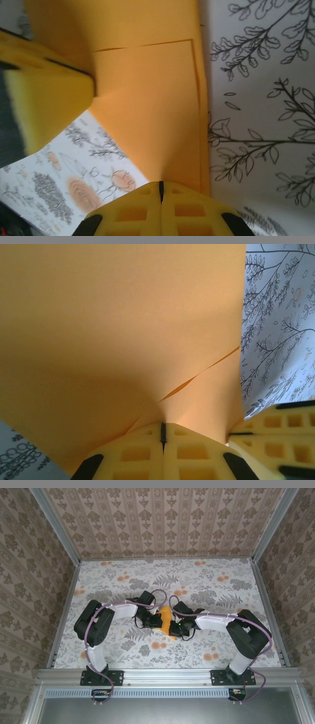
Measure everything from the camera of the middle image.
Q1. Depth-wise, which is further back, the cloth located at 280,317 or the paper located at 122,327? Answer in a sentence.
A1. I'd go with the cloth.

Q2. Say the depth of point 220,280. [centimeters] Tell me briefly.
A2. About 8.4 centimeters.

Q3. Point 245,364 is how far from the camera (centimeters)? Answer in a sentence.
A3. The depth is 12.3 centimeters.

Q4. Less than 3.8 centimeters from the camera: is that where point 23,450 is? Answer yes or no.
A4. no

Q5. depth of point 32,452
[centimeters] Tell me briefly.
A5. 6.1 centimeters from the camera.

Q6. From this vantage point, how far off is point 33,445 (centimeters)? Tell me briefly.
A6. Maybe 6.0 centimeters.

